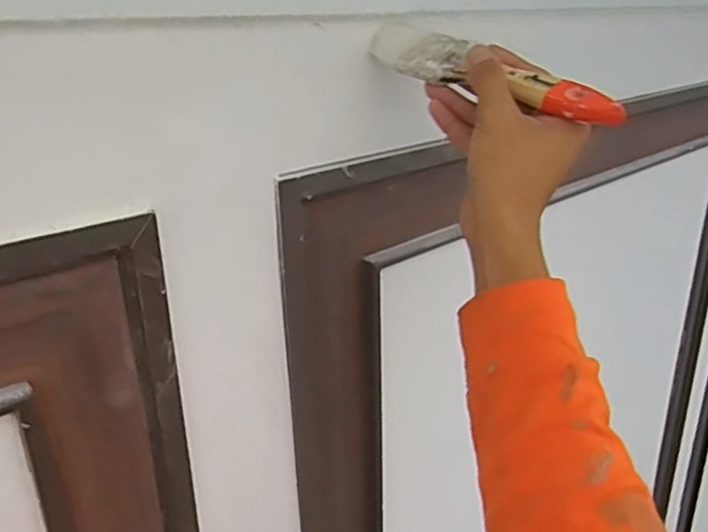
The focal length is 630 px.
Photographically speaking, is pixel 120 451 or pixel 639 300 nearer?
pixel 120 451

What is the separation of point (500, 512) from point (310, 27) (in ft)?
1.136

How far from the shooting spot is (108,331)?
15.92 inches

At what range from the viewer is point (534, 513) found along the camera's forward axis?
0.331m

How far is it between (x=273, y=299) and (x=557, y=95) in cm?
24.7

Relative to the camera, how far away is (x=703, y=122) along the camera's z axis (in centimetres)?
97.9

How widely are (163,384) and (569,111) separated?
321 mm

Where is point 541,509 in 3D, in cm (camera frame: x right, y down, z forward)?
(9.8, 12.7, 32.8)

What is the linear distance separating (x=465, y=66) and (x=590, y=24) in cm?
37.8

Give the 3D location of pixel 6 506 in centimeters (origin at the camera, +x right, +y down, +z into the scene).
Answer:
(-21.4, 14.8, 38.7)

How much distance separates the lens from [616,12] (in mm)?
757

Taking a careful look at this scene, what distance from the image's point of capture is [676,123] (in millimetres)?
930

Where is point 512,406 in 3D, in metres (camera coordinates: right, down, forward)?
(0.089, 0.079, 0.353)

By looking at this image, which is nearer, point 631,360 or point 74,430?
point 74,430

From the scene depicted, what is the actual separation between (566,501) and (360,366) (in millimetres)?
272

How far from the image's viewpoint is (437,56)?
0.451m

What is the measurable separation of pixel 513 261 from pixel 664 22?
0.641m

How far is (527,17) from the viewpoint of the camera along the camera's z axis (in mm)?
642

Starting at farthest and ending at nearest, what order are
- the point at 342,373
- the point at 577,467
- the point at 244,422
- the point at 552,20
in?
1. the point at 552,20
2. the point at 342,373
3. the point at 244,422
4. the point at 577,467

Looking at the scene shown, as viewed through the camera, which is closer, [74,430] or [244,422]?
[74,430]

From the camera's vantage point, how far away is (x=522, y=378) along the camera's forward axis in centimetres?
35.2

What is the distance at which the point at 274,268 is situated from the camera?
18.68 inches

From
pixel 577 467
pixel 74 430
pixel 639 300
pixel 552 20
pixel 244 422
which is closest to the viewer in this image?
pixel 577 467
